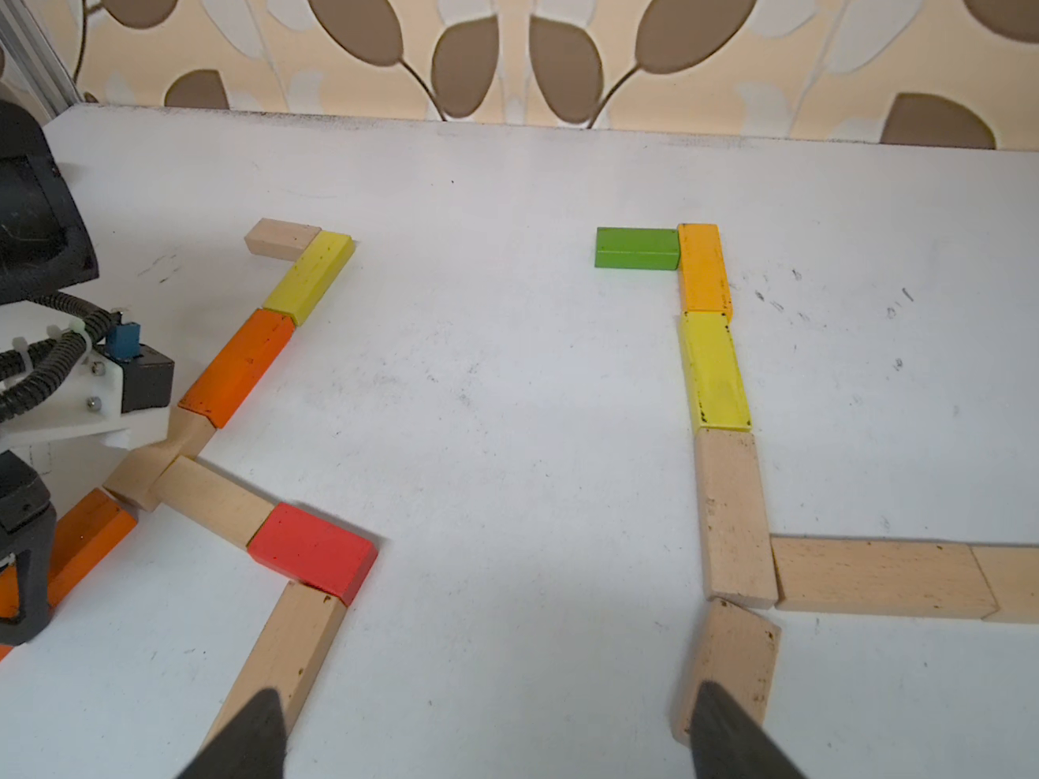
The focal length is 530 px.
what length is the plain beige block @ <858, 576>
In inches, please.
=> around 3.8 inches
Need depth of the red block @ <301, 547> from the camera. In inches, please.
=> around 11.1 inches
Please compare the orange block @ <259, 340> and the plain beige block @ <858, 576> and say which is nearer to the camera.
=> the plain beige block
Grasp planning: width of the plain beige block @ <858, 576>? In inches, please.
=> around 1.3 inches
